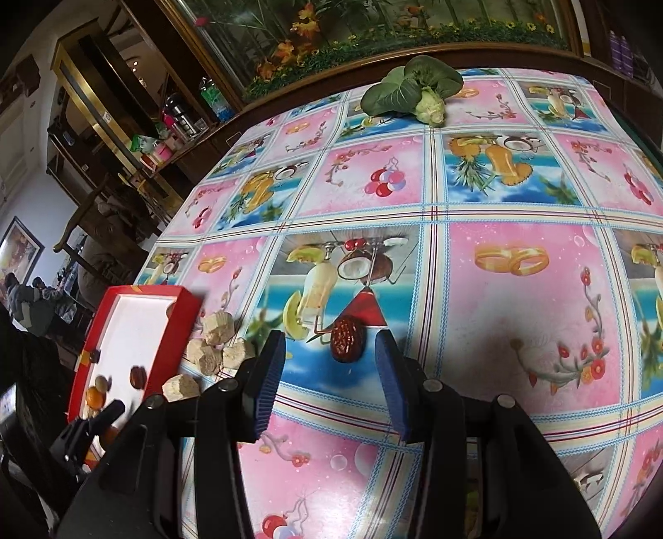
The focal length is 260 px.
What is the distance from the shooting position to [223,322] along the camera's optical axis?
184 millimetres

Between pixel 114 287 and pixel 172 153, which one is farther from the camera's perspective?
pixel 172 153

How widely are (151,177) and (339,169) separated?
6.957 feet

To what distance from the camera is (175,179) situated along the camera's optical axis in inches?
68.84

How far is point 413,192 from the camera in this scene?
0.203 metres

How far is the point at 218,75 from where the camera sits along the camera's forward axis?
3.184 feet

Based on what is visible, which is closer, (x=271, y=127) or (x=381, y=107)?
(x=381, y=107)

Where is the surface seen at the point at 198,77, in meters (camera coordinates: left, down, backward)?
(0.794, -1.198, -1.056)

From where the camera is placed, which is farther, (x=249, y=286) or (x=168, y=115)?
(x=168, y=115)

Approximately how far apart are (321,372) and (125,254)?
4.107 ft

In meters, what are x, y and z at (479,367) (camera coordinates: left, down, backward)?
(-0.080, 0.050, -0.111)

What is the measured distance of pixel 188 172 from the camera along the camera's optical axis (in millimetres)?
1447

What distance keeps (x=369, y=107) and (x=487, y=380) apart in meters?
0.349

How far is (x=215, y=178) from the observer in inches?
17.33

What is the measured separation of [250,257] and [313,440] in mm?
179

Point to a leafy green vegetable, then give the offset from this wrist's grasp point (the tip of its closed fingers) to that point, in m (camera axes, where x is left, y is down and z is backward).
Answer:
[414,91], offset (-0.100, -0.251, -0.104)

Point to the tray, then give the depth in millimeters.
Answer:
(175, 319), 209 millimeters

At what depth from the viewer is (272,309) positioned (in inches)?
7.71

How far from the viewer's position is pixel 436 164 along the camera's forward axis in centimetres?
21.2
